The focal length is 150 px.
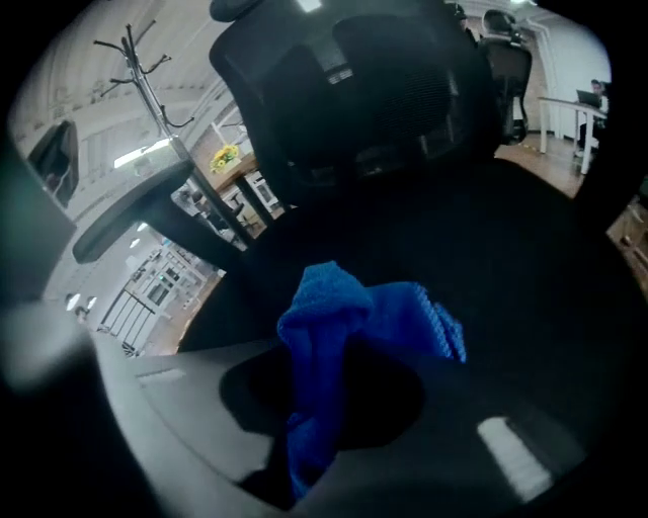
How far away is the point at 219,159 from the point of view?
2.092 ft

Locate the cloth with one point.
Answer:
[345,324]

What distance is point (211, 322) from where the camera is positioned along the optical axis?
18.3 cm

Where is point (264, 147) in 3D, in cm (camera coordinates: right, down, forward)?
(-12.2, -22.2, 26.0)

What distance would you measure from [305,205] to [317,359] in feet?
1.147

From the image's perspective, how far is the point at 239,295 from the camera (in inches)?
8.23

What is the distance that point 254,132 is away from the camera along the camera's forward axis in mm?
241

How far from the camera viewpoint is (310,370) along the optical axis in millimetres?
74

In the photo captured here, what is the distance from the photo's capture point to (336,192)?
12.93 inches

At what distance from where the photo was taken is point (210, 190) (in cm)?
48.4

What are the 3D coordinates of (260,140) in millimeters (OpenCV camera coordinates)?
(-129, -234, 250)

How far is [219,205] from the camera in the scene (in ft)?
1.708
